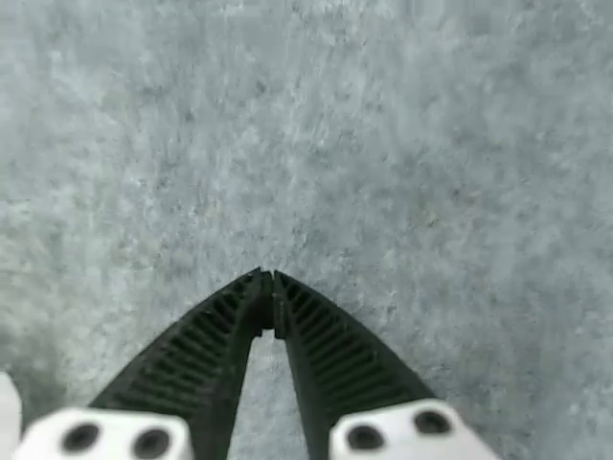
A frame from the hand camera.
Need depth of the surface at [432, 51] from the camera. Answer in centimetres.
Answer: 14.3
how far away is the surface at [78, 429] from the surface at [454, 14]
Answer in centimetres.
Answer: 15.2
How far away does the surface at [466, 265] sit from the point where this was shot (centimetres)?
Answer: 15.2
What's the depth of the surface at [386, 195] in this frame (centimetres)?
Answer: 14.7
